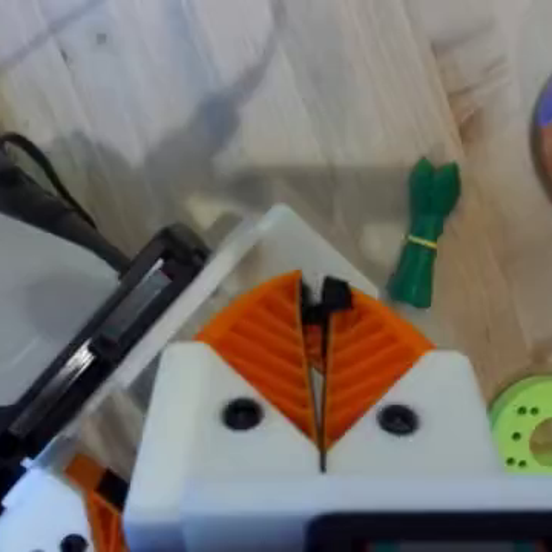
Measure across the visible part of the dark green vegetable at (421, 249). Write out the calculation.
Actual size ≈ 9.1 cm
Opposite edges: (411, 305), (438, 166)
Size in the image = sqrt((438 - 411)^2 + (305 - 166)^2) = 142 px
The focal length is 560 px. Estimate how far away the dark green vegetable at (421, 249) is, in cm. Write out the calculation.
Depth = focal length * actual size / size in the image = 560 * 9.1 / 142 = 35.9 cm
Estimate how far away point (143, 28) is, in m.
0.361
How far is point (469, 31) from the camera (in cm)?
36.8
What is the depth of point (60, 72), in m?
0.364
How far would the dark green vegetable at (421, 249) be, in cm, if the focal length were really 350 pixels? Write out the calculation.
Depth = focal length * actual size / size in the image = 350 * 9.1 / 142 = 22.4 cm
